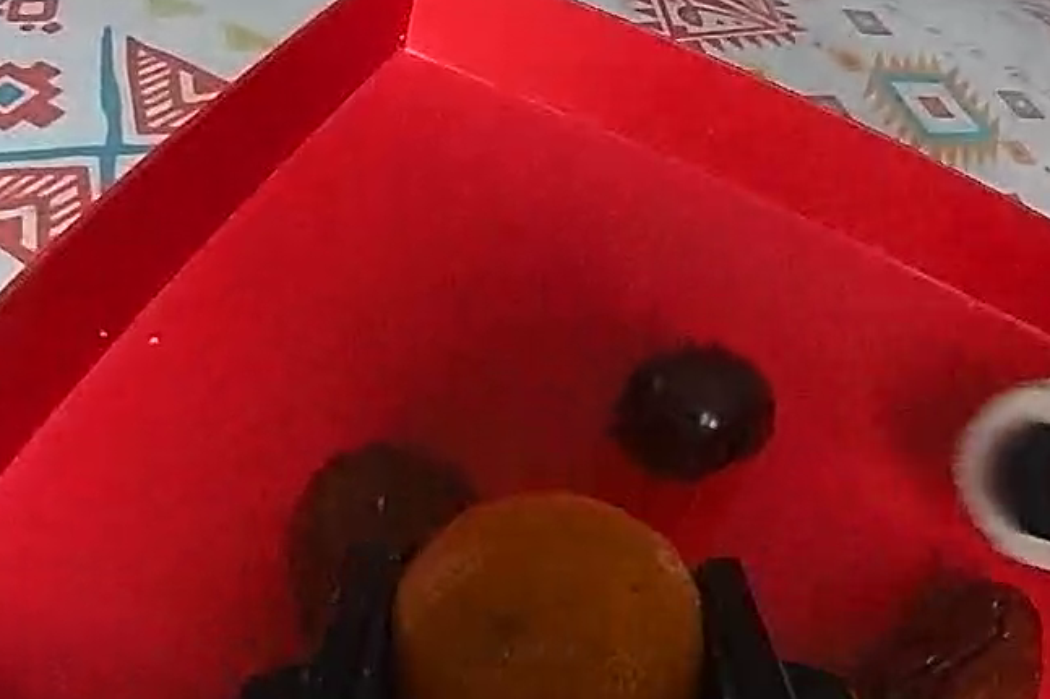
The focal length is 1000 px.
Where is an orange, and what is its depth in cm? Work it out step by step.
Position in the image: (546, 620)
Edge pixels: (396, 662), (701, 645)
Size in pixels = √((701 - 396)² + (662 - 645)²) = 305 px
Actual size ≈ 3.2 cm
Depth = focal length × actual size / size in pixels = 1000 × 3.2 / 305 = 10.5 cm
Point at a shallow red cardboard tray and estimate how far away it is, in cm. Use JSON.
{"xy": [473, 195], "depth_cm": 23.3}
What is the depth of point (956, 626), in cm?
16.2
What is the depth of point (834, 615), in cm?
17.7
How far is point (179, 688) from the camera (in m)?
0.138
